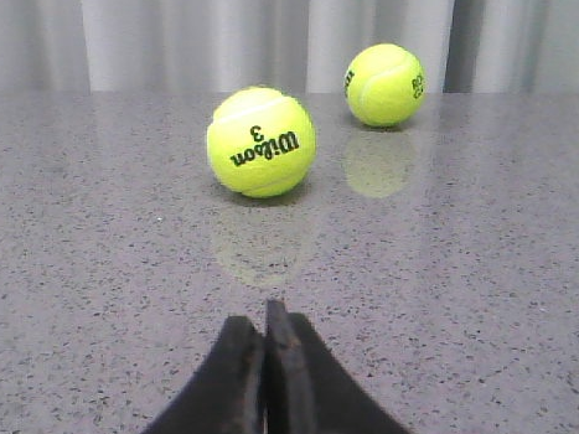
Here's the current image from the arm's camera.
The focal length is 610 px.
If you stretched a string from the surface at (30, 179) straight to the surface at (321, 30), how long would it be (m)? Roughly 0.343 m.
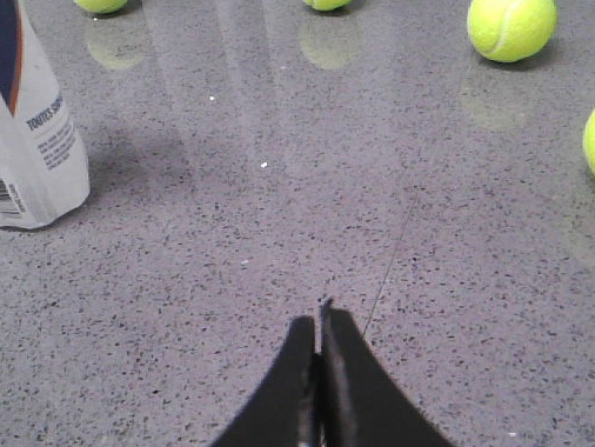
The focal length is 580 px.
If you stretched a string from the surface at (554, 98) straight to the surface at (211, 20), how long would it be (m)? Roughly 0.346 m.
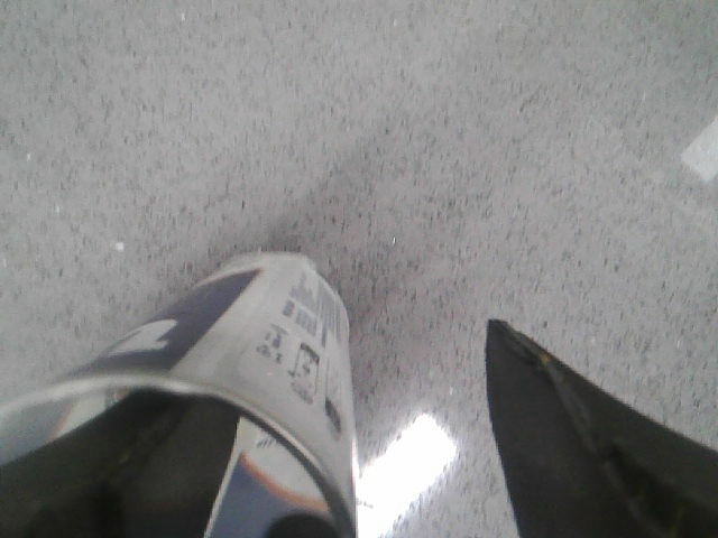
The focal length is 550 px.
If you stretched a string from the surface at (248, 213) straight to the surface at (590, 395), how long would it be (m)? Roughly 0.256 m.
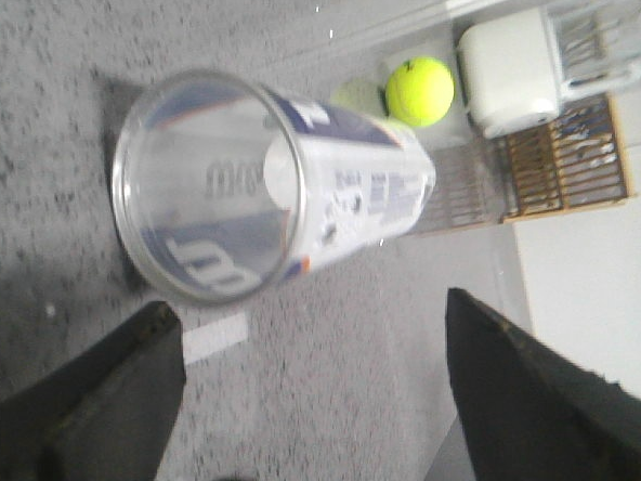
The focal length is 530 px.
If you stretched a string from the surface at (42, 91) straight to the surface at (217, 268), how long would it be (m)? Roughly 0.080 m.
